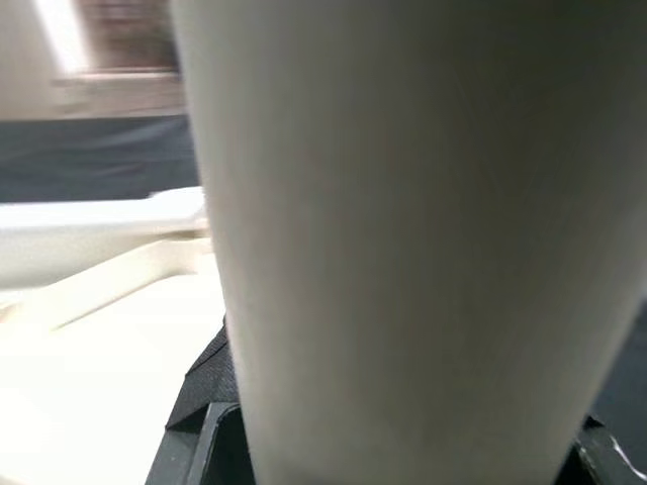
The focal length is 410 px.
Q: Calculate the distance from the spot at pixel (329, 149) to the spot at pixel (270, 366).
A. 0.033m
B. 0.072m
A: A
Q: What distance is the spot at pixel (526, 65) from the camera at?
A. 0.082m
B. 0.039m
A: B
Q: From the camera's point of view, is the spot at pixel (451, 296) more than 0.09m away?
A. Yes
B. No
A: B
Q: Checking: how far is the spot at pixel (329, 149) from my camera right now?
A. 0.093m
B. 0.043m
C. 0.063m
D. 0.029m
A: B
